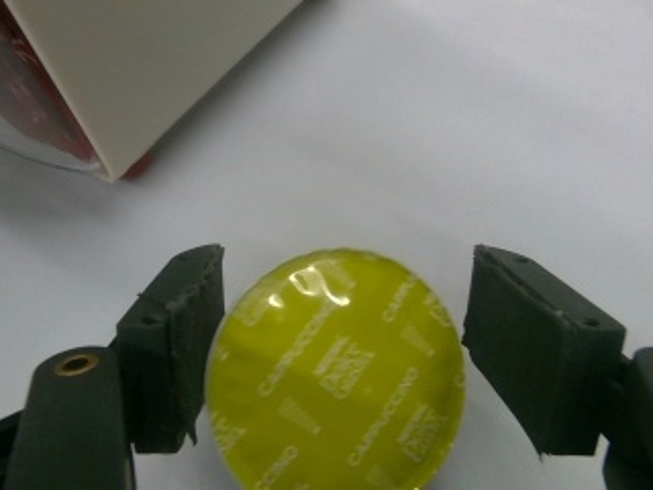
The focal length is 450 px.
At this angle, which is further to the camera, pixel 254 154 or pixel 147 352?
pixel 254 154

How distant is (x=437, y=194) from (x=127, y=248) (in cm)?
10.2

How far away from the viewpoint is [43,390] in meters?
0.057

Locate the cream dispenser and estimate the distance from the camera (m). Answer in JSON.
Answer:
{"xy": [147, 70], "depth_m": 0.114}

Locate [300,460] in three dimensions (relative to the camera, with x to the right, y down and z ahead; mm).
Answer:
(-5, 42, 85)

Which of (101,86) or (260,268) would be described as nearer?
(101,86)

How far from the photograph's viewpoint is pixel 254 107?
16.5 centimetres

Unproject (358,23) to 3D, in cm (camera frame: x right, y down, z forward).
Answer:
(1.3, -9.5, 19.0)

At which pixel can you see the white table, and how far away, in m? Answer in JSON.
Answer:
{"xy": [527, 131], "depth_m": 0.167}

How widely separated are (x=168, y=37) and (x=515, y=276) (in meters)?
0.103

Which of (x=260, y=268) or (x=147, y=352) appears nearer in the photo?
(x=147, y=352)

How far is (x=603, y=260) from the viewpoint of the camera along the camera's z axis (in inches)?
5.68

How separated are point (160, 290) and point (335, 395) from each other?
1.39 inches

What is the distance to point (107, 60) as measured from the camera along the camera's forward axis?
0.101 meters

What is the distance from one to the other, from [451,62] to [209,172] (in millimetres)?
108

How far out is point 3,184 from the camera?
14.3 centimetres

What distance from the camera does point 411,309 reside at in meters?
0.078

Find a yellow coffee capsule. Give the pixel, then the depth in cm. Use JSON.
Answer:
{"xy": [337, 370], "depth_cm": 7.3}

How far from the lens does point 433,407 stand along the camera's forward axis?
93 mm

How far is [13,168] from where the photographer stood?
14.6 centimetres
